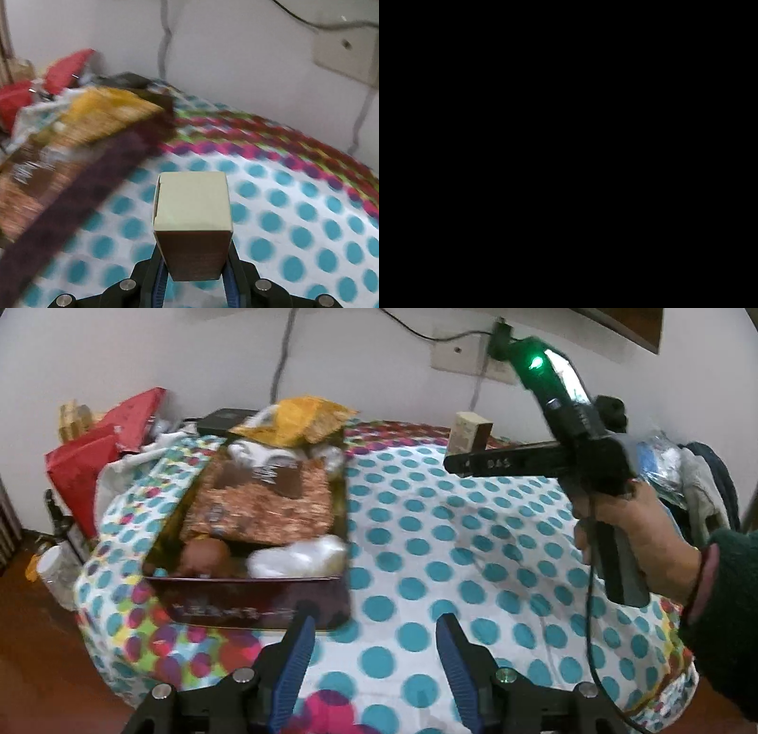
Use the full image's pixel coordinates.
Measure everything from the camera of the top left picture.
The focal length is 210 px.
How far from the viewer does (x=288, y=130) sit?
0.32 m

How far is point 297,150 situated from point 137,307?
28.2 centimetres

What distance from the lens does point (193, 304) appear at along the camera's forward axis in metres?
0.13

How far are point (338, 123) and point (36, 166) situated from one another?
40.1cm

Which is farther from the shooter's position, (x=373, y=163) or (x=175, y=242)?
(x=373, y=163)

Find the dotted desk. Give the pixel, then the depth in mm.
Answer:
(316, 249), 157 mm

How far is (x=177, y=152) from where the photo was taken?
0.28 meters

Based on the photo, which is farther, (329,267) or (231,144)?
(231,144)

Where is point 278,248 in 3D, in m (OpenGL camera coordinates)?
(0.079, -0.081, -0.163)

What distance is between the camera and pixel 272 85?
1.042ft

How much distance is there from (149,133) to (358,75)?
0.29 meters

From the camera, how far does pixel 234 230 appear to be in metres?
0.18

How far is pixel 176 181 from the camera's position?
85mm

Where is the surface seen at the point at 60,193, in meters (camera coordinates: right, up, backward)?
(-0.113, -0.029, -0.161)

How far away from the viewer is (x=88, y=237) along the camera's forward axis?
0.18 meters

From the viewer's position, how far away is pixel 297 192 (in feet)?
0.70

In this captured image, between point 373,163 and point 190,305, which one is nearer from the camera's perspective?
point 190,305

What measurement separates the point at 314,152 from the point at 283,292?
0.844ft
